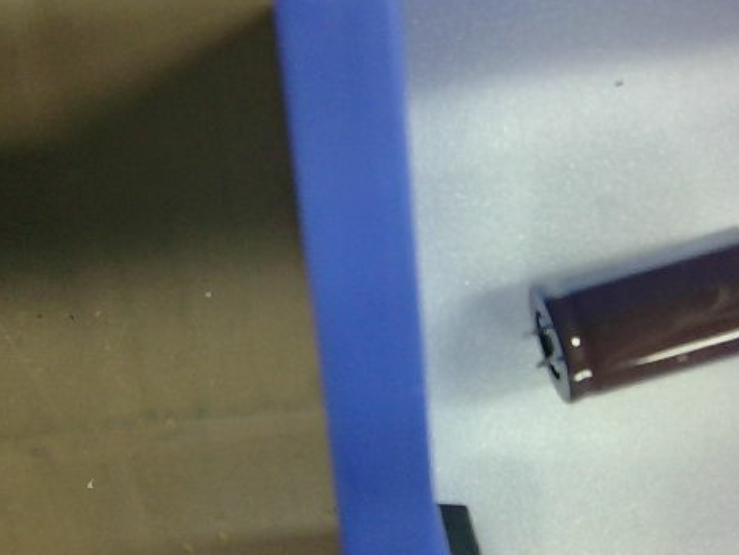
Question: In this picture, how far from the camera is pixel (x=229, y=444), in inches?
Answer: Somewhere near 9.9 inches.

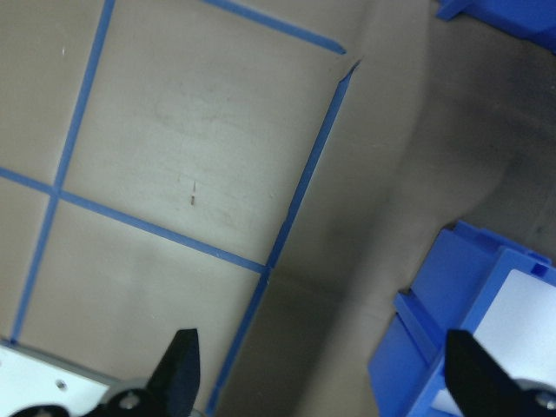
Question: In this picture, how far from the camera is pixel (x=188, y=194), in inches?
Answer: Somewhere near 16.5 inches.

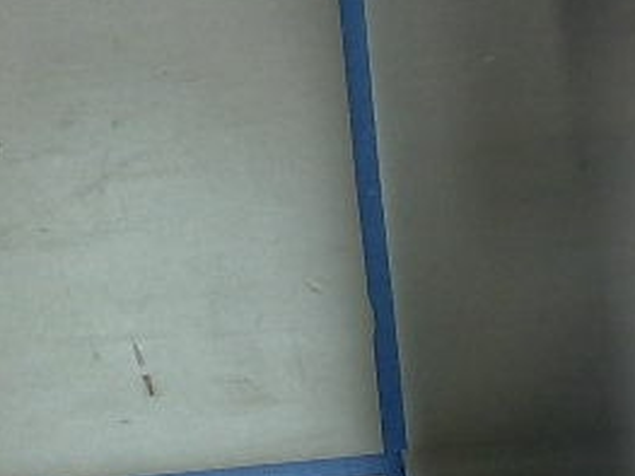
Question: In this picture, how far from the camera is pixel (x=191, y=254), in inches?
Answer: Somewhere near 18.2 inches.

